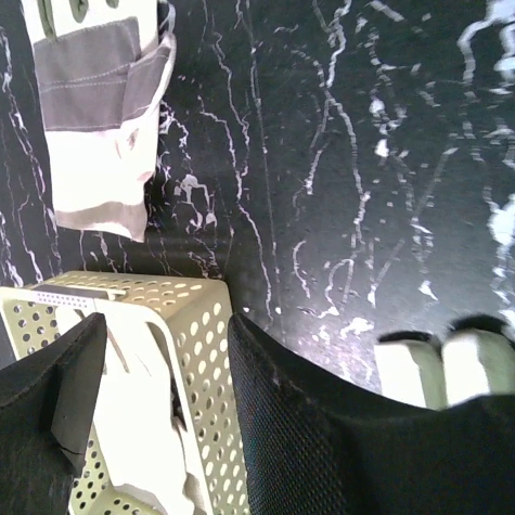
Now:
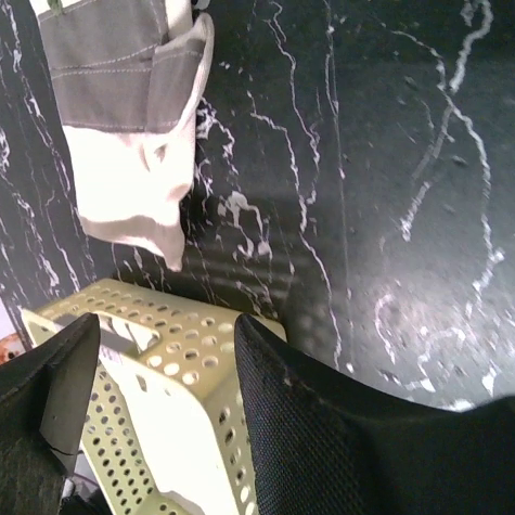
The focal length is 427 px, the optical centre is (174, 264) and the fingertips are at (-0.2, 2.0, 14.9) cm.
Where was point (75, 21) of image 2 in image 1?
[66, 46]
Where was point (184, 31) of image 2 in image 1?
[154, 49]
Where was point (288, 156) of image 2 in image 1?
[227, 141]
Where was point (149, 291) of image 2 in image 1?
[112, 273]
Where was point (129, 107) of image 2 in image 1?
[107, 110]
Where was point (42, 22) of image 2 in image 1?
[37, 48]
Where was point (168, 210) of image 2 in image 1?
[136, 191]
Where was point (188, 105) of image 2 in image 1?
[156, 95]
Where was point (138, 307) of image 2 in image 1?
[104, 282]
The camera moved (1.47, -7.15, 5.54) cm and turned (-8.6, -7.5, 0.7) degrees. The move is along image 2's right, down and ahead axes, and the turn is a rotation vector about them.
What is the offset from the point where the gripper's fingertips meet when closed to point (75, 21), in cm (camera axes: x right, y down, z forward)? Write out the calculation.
Same point in image 1: (66, 46)
Lens distortion: small
Corrected for the turn = (66, 46) rotated by (8.6, 7.5, -0.7) degrees = (114, -34)
Parallax in y = -34 - 21 = -55 px
Pixels from centre = -34 - 264 = -298 px
Depth = (focal length * move down - pixels from centre * move ahead) / parallax = (427 * (-7.15) - (-298) * 5.54) / (-55) = (-3053.05 - (-1650.92)) / (-55) = -1402.13 / (-55) = 25.5 cm
Right of the camera: about -6.0 cm
Down from the camera: about -14.8 cm
Offset = (right, down, depth) - fingertips = (-6.0, -14.8, 25.5) - (-0.2, 2.0, 14.9) = (-5.8, -16.8, 10.6) cm
Would the fingertips close on that exact spot? no
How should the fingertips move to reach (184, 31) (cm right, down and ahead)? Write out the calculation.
Same point in image 1: (154, 49)
Lens distortion: small
Corrected for the turn = (154, 49) rotated by (8.6, 7.5, -0.7) degrees = (208, -39)
Parallax in y = -39 - 31 = -70 px
Pixels from centre = -39 - 264 = -303 px
Depth = (focal length * move down - pixels from centre * move ahead) / parallax = (427 * (-7.15) - (-303) * 5.54) / (-70) = (-3053.05 - (-1678.62)) / (-70) = -1374.43 / (-70) = 19.6 cm
Right of the camera = (x - centre x) * depth / focal length = (184 - 174) * 19.6 / 427 = 0.5 cm
Down from the camera = (y - centre y) * depth / focal length = (31 - 264) * 19.6 / 427 = -10.7 cm
Offset = (right, down, depth) - fingertips = (0.5, -10.7, 19.6) - (-0.2, 2.0, 14.9) = (0.7, -12.7, 4.7) cm
Would the fingertips close on that exact spot? no
